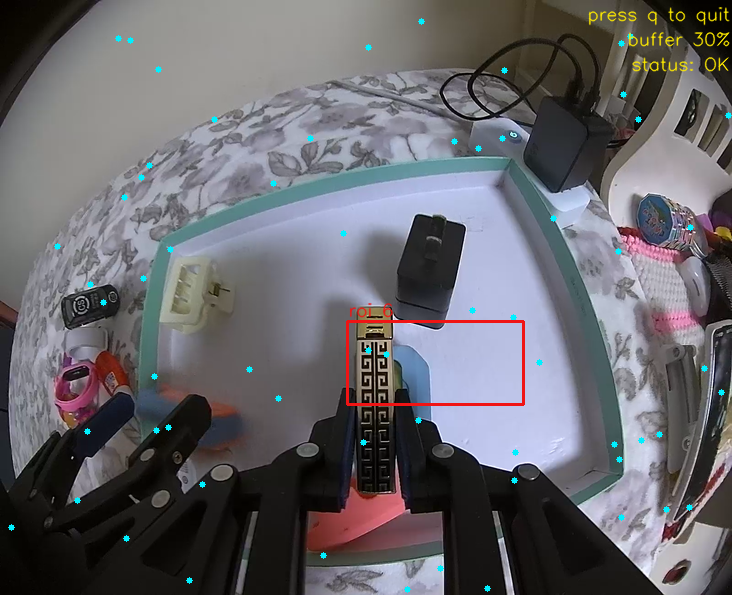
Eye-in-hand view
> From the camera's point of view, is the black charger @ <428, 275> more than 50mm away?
yes
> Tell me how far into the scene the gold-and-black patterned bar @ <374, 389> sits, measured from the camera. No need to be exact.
111mm
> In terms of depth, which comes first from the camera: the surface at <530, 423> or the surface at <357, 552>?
the surface at <357, 552>
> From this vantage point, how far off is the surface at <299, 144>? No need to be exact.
239mm
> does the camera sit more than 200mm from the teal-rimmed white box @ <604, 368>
no
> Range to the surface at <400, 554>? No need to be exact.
106mm
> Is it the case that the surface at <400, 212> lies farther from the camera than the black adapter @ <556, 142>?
yes
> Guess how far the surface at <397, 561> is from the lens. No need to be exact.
100mm
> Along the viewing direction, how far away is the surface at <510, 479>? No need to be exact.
65mm
